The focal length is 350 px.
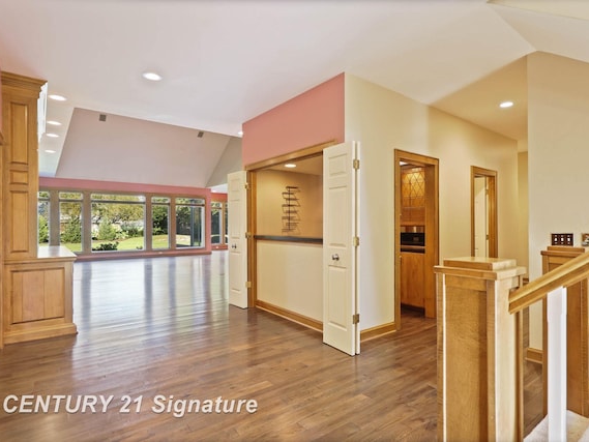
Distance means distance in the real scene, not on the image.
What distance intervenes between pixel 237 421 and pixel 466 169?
4.42 meters

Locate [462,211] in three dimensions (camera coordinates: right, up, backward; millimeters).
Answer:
(2374, 132, -4886)

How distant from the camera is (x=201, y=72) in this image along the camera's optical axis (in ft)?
11.9

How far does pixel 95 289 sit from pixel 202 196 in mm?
8305

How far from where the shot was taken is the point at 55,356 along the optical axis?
130 inches

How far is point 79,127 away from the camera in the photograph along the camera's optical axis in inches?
385

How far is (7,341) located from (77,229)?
9754 millimetres

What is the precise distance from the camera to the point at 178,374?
290 centimetres

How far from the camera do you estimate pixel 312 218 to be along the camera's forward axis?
7.94m

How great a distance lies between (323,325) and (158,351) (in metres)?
1.66

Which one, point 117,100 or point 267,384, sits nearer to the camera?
point 267,384

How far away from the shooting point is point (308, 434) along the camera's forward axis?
2.07 m

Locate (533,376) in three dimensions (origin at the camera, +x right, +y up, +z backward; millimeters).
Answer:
(1947, -1263, -2794)

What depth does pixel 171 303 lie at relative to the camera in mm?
5373

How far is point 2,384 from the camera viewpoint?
2752 millimetres

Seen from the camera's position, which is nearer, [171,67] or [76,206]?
[171,67]

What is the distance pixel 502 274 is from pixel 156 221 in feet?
45.5

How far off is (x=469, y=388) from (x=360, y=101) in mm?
3086

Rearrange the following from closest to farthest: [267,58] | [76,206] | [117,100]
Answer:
[267,58] < [117,100] < [76,206]

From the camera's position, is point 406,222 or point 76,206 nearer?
point 406,222

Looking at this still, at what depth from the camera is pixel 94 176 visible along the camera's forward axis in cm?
1193

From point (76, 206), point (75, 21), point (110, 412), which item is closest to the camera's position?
point (110, 412)

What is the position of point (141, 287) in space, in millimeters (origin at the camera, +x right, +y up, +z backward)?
(-2926, -1268, -6795)
